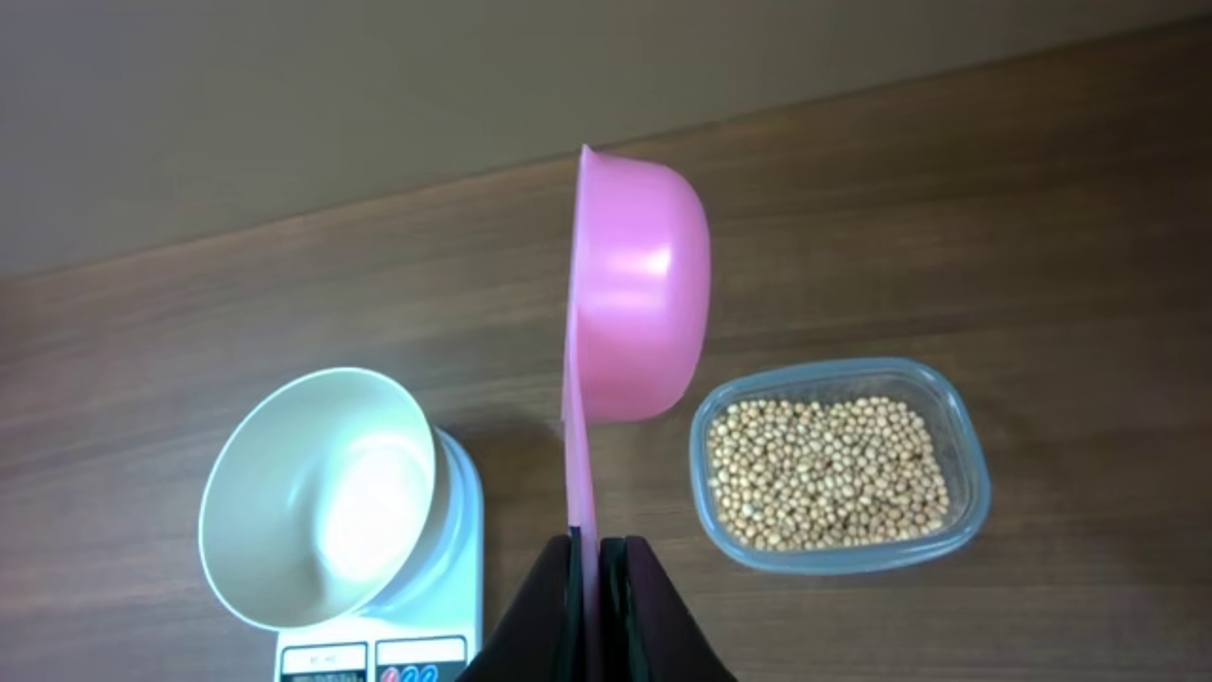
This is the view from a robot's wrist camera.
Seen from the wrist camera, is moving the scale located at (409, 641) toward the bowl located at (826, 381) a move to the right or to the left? Right
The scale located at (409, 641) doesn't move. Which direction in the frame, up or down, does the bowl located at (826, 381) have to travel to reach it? Down
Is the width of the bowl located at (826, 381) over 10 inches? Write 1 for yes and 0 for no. 0
